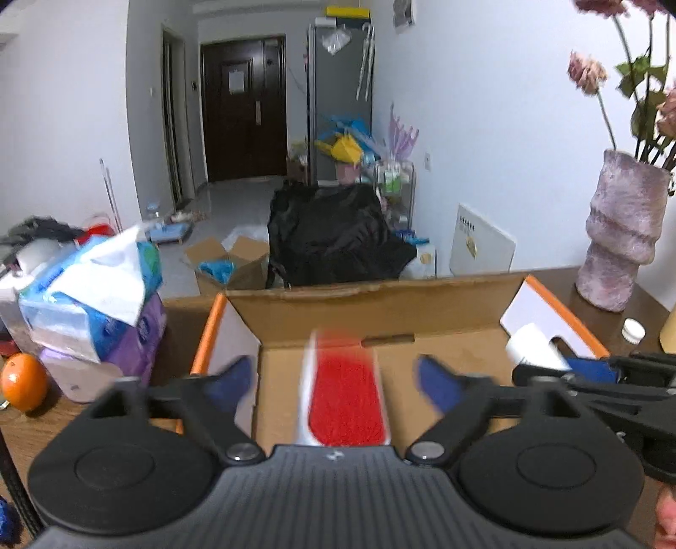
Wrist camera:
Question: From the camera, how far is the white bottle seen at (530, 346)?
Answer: From the viewpoint of this photo, the white bottle seen at (530, 346) is 17.2 cm away.

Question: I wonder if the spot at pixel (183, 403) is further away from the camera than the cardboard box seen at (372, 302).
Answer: Nope.

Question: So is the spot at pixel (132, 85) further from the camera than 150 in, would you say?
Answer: Nope.

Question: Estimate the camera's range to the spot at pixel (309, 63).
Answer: From the viewpoint of this photo, the spot at pixel (309, 63) is 221.1 cm away.

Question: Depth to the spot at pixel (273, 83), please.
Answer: From where the picture was taken, the spot at pixel (273, 83) is about 364.0 cm away.

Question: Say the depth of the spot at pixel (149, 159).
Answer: The spot at pixel (149, 159) lies at roughly 228.2 cm from the camera.

